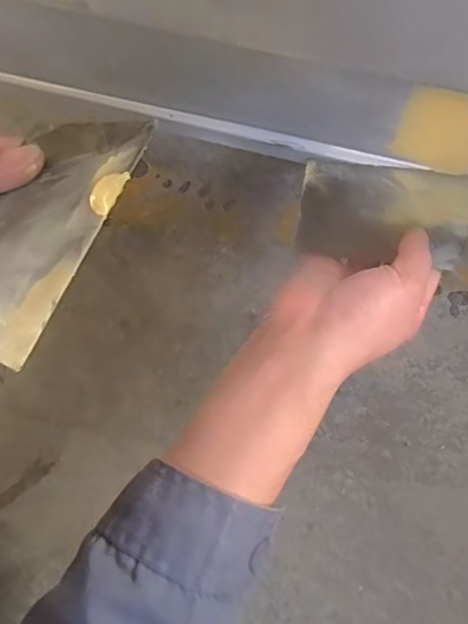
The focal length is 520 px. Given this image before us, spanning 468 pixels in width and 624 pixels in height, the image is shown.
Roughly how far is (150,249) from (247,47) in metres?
0.44

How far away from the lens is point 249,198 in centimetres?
70.7

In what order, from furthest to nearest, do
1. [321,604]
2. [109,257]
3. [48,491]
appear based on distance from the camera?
1. [109,257]
2. [48,491]
3. [321,604]

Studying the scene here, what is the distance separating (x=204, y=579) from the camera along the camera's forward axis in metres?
0.27

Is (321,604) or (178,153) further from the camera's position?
(178,153)

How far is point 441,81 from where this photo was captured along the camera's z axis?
252 millimetres

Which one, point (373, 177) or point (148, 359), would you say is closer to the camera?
point (373, 177)

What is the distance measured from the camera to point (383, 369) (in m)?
0.60

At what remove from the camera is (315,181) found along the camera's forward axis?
1.221 ft

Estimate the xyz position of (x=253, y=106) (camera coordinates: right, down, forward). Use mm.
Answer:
(15, -142, 353)

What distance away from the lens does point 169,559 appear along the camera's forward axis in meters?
0.28

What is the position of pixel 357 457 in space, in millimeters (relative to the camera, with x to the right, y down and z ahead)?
(137, 157, 571)

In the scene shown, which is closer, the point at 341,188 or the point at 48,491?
the point at 341,188

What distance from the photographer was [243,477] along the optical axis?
0.914ft

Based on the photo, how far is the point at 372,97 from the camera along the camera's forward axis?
0.29m

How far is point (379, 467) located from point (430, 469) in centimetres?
5.5

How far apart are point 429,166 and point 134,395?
1.388 feet

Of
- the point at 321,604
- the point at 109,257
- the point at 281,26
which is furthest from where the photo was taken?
the point at 109,257

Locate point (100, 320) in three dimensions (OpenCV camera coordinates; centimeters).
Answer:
(-15.9, 0.8, 67.5)

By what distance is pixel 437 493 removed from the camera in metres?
0.55

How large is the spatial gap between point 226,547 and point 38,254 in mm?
170

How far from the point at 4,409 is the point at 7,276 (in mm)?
478

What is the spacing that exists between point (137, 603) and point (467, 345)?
0.46 meters
